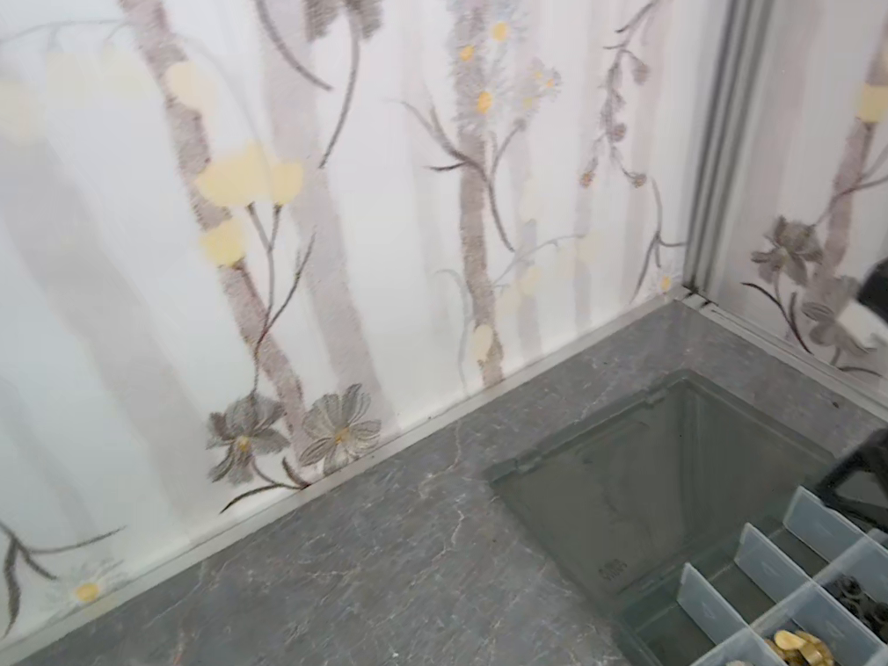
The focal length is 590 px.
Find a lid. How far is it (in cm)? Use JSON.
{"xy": [648, 483], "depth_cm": 61.6}
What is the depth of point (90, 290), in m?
0.456
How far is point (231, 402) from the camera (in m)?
0.569
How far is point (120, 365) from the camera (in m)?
0.495
